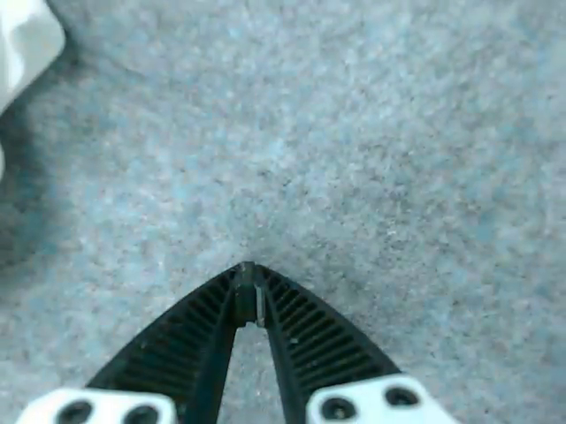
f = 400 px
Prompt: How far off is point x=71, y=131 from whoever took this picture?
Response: 4.4 in

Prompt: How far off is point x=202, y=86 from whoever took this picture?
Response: 4.3 in

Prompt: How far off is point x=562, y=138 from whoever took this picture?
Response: 4.5 in

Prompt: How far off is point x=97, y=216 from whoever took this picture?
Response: 4.6 in

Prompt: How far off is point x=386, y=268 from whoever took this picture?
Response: 4.8 in

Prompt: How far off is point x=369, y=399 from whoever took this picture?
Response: 2.9 in

